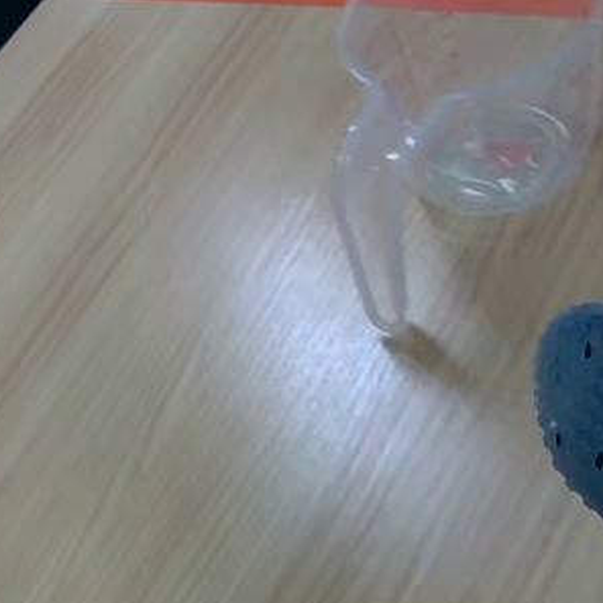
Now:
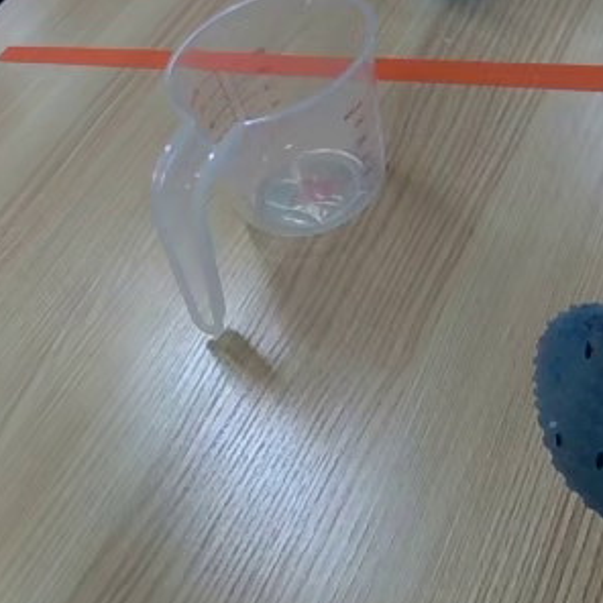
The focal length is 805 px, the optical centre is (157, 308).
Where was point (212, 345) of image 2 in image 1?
[390, 344]
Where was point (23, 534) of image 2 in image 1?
[187, 556]
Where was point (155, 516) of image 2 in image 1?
[339, 545]
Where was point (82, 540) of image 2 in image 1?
[256, 568]
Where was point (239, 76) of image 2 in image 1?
[417, 24]
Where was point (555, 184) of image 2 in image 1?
out of view
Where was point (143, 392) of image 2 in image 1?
[312, 396]
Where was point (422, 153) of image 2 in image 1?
out of view
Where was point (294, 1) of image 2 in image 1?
out of view
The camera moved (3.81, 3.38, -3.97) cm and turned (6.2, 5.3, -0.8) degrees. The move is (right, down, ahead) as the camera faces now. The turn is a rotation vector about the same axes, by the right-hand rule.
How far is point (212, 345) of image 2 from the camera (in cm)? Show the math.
Match in image 1: (390, 344)
Lens distortion: small
Without the rotation = (390, 344) rotated by (-6.2, -5.3, 0.8) degrees = (312, 433)
Disparity in x = 312 - 212 = 100 px
Pixels from centre = 312 - 157 = 155 px
Depth = (focal length × move right - pixels from centre × move ahead) / disparity = (805 × 3.81 - 155 × (-3.97)) / 100 = (3067.05 - (-615.35)) / 100 = 3682.4 / 100 = 36.8 cm
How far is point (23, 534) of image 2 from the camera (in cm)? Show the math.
Match in image 1: (187, 556)
Lens distortion: small
Without the rotation = (187, 556) rotated by (-6.2, -5.3, 0.8) degrees = (108, 655)
Disparity in y = 655 - 534 = 121 px
Pixels from centre = 655 - 308 = 347 px
Depth = (focal length × move down - pixels from centre × move ahead) / disparity = (805 × 3.38 - 347 × (-3.97)) / 121 = (2720.9 - (-1377.59)) / 121 = 4098.49 / 121 = 33.9 cm
